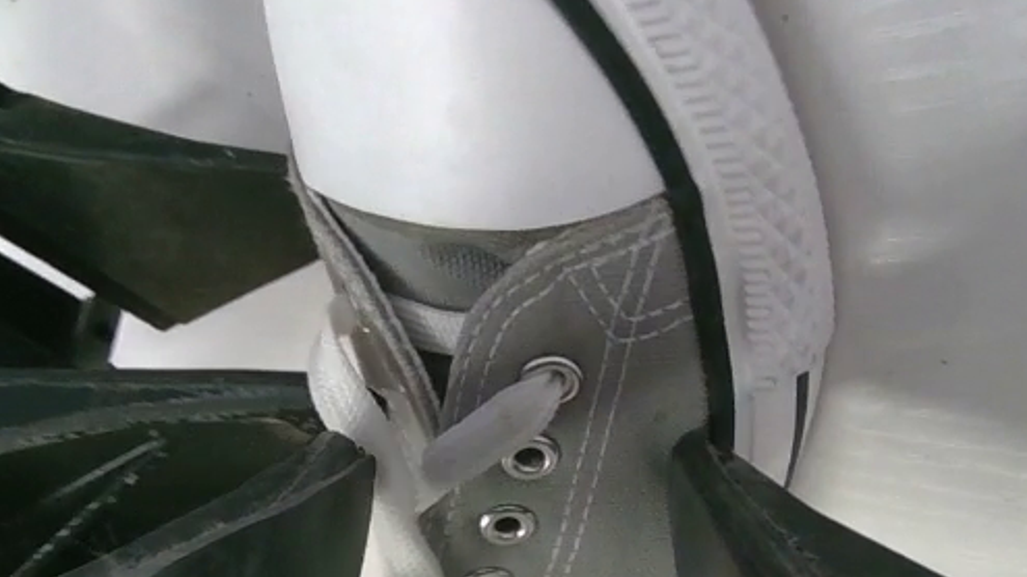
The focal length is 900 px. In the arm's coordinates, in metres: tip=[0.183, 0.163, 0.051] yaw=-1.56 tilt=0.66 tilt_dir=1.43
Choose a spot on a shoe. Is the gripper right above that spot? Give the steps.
Shoe: pixel (554, 175)
Where the gripper would land: (517, 452)
Gap right in the image ≈ 0.002 m
Gap up in the image ≈ 0.052 m
Image right, in the arm's axes = (cos(yaw), sin(yaw)) = (cos(-1.56), sin(-1.56)) = (0.011, -1.000)
Image up, in the arm's axes = (-sin(yaw), cos(yaw)) = (1.000, 0.011)
Move = gap right × image right + gap up × image up = 0.002 × (0.011, -1.000) + 0.052 × (1.000, 0.011) = (0.052, -0.001) m
Goal = tip + move = (0.183, 0.163) + (0.052, -0.001) = (0.235, 0.162) m
Distance to move = √(0.052² + (-0.001)²) = 0.052 m
Lined up (within 0.02 m)? 0.052 ≥ 0.02, so no
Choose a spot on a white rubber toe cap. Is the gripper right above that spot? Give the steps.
White rubber toe cap: pixel (463, 129)
Where the gripper would land: (517, 452)
Gap right in the image ≈ -0.009 m
Gap up in the image ≈ 0.057 m
Image right, in the arm's axes = (cos(yaw), sin(yaw)) = (cos(-1.56), sin(-1.56)) = (0.011, -1.000)
Image up, in the arm's axes = (-sin(yaw), cos(yaw)) = (1.000, 0.011)
Move = gap right × image right + gap up × image up = -0.009 × (0.011, -1.000) + 0.057 × (1.000, 0.011) = (0.057, 0.010) m
Goal = tip + move = (0.183, 0.163) + (0.057, 0.010) = (0.240, 0.173) m
Distance to move = √(0.057² + 0.010²) = 0.058 m
Lined up (within 0.02 m)? 0.058 ≥ 0.02, so no
